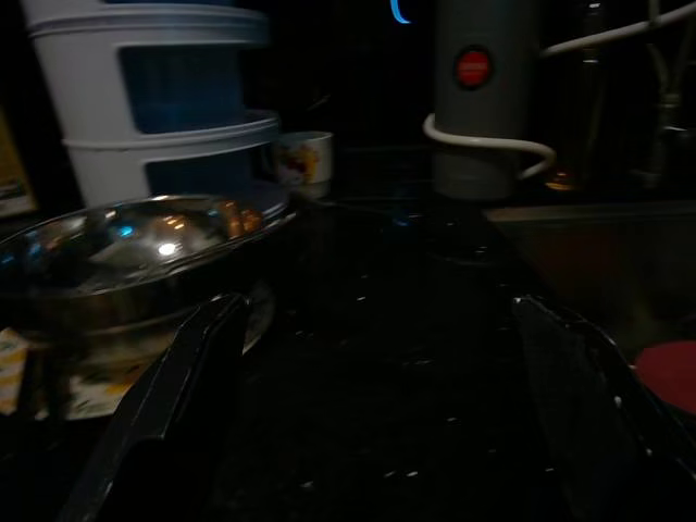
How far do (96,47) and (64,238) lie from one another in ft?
0.608

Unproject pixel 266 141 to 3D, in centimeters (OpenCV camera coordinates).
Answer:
(-8.6, -12.3, 48.7)

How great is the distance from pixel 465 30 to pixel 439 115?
3.82 inches

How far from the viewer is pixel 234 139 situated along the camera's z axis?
455mm

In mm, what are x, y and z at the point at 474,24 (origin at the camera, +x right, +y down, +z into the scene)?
(140, -250, 483)

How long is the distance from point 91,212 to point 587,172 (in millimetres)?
571

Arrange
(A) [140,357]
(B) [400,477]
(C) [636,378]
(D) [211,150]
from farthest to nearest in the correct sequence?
(D) [211,150] → (A) [140,357] → (B) [400,477] → (C) [636,378]

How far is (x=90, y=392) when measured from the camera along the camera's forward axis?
0.255 metres

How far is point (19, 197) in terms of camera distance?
1.904 feet

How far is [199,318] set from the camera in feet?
0.285

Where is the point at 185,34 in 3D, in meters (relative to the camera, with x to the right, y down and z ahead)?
(-0.144, -0.197, 0.400)

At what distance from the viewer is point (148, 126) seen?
0.436m

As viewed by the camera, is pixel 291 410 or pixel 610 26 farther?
pixel 610 26

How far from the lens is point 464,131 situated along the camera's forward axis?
20.81 inches

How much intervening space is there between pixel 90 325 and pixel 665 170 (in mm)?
679

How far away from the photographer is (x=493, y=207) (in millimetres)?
567

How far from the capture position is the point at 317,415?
0.237 meters

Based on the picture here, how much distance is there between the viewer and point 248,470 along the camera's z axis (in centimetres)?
20.7

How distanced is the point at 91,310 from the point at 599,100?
1.909ft

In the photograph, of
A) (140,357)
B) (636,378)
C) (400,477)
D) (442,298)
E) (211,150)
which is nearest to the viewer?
(636,378)

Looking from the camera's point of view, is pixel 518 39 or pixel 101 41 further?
pixel 518 39

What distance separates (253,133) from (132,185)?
0.131 metres

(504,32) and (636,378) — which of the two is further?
(504,32)
